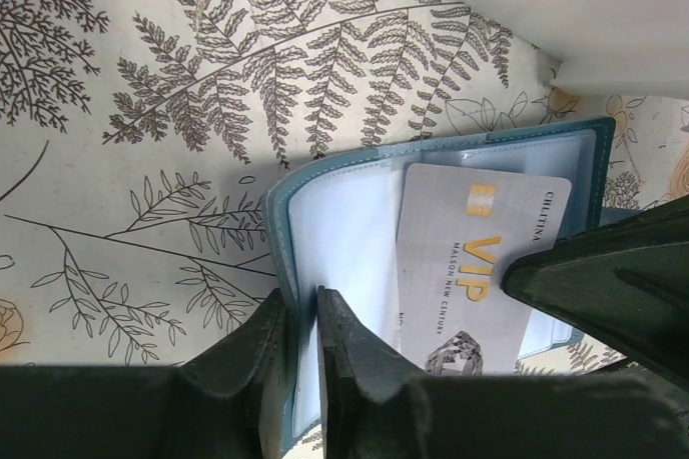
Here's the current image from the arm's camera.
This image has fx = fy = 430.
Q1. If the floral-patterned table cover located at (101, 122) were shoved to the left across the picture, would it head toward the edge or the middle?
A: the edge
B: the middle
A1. A

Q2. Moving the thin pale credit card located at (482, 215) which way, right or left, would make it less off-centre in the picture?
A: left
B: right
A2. A

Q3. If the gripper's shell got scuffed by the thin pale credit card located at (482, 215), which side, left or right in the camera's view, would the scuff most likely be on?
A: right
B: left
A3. A

